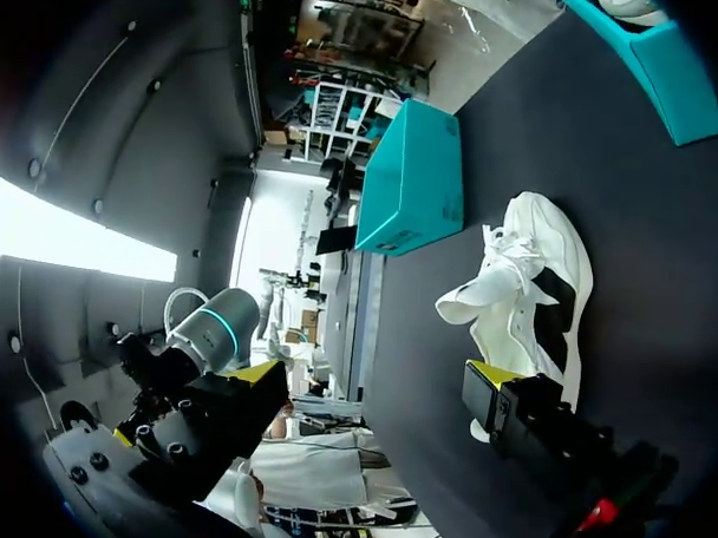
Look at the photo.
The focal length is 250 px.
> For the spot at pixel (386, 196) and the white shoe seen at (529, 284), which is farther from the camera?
Between the white shoe seen at (529, 284) and the spot at pixel (386, 196), the one that lies farther from the camera is the spot at pixel (386, 196).
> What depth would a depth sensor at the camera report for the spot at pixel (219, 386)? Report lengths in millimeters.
By my estimate, the spot at pixel (219, 386) is 72 millimetres from the camera.
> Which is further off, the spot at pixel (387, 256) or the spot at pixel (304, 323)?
Of the two, the spot at pixel (387, 256) and the spot at pixel (304, 323), the farther is the spot at pixel (304, 323).
